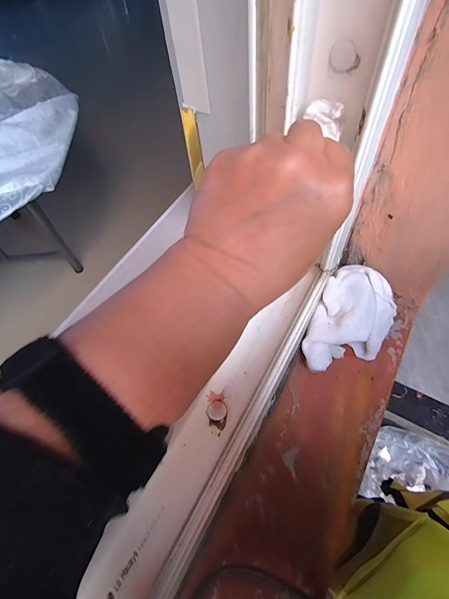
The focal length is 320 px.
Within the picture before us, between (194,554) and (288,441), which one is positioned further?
(288,441)

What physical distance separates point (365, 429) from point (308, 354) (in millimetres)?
83

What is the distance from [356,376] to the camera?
1.056ft

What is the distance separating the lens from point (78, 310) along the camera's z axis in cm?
34.7

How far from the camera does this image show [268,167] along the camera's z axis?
143 mm

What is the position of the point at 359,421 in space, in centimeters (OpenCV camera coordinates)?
(12.5, 11.3, 29.9)

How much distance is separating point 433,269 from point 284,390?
0.188 metres

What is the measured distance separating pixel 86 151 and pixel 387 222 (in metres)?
2.645

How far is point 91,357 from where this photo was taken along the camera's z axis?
0.120 metres

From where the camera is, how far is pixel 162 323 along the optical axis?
136mm

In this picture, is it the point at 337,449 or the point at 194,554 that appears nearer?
the point at 194,554

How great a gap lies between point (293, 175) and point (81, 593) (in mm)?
272

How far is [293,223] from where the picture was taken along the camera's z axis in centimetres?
14.8

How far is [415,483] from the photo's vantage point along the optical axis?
1.226 m

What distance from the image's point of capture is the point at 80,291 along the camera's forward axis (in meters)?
2.073

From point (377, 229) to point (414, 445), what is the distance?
1221 millimetres

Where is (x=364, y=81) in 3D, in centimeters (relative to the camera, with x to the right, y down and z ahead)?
(8.6, -13.4, 19.8)

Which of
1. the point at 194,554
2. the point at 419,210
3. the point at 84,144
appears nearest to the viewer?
the point at 194,554

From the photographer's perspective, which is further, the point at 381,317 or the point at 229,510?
the point at 381,317

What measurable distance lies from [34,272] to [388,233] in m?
2.072

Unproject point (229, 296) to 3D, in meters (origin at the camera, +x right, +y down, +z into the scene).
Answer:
(0.003, -0.002, 0.154)

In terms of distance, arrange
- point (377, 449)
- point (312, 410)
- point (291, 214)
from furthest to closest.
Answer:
point (377, 449) > point (312, 410) > point (291, 214)

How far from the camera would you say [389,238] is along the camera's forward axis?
0.316m
